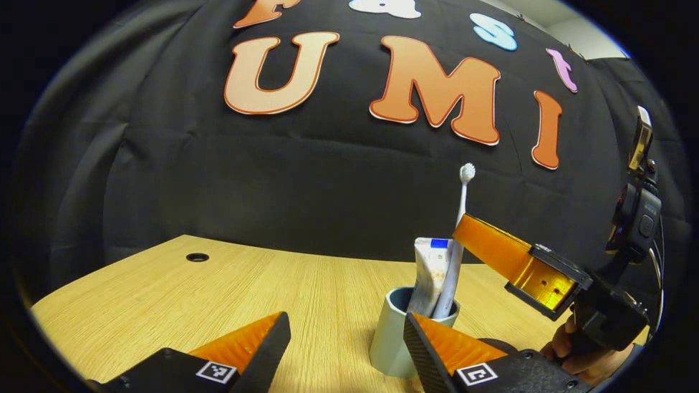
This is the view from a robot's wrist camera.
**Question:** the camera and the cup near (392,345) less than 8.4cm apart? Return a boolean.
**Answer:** false

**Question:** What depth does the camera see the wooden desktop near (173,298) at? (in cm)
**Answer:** approximately 27.5cm

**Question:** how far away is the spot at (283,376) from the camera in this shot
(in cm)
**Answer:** approximately 18.0cm

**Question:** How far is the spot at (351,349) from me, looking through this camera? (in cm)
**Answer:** approximately 25.3cm

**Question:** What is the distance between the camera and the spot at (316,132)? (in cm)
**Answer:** approximately 56.9cm

